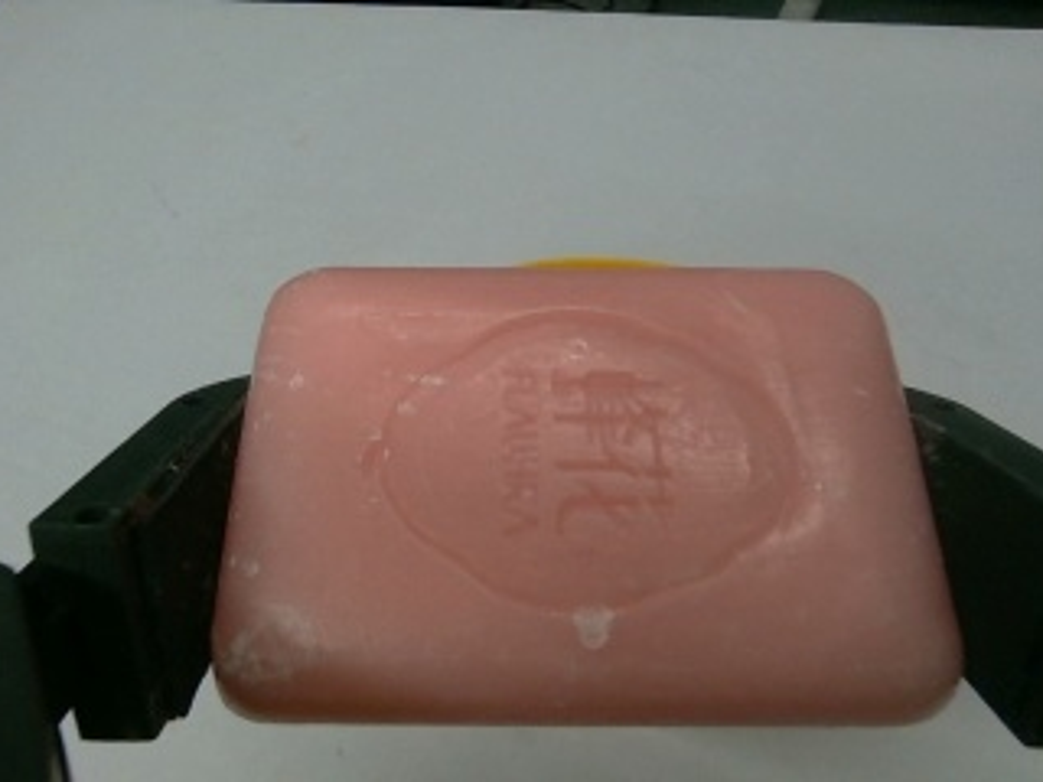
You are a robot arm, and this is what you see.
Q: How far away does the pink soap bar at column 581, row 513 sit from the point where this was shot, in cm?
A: 7.5 cm
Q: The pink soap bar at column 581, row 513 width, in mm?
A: 50 mm
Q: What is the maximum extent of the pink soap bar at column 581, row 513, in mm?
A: 76 mm
